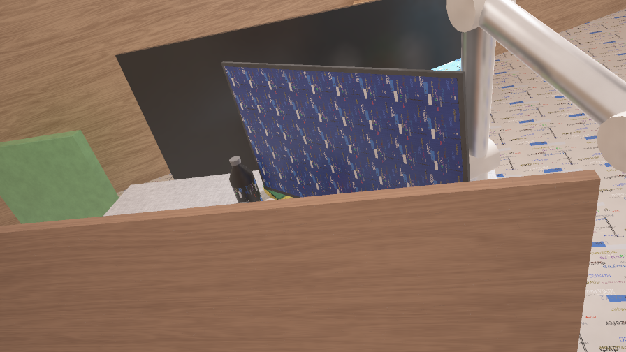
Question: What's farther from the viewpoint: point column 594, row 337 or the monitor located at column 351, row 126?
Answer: Point column 594, row 337

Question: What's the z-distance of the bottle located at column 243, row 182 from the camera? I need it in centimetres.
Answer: 120.5 centimeters

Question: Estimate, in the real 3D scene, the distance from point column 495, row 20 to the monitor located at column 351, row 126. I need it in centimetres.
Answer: 32.0 centimeters

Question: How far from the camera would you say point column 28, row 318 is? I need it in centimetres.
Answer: 83.9 centimeters

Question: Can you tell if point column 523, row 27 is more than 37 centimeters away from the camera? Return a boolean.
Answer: True

